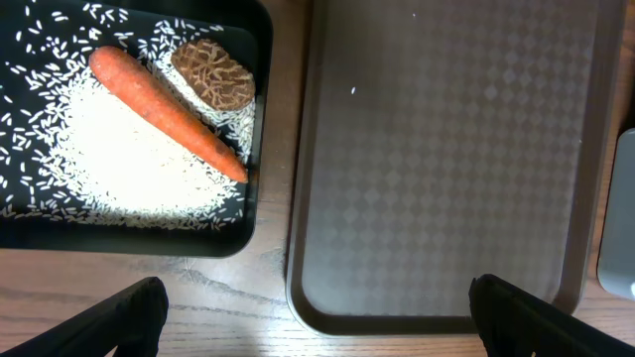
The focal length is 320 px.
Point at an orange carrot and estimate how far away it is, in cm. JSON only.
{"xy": [164, 114], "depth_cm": 23.0}
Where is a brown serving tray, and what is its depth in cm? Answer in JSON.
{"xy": [446, 149], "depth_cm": 29.8}
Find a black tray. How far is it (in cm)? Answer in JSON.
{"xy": [30, 228], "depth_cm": 23.7}
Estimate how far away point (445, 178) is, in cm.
29.9
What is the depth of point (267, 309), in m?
0.279
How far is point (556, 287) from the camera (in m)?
0.330
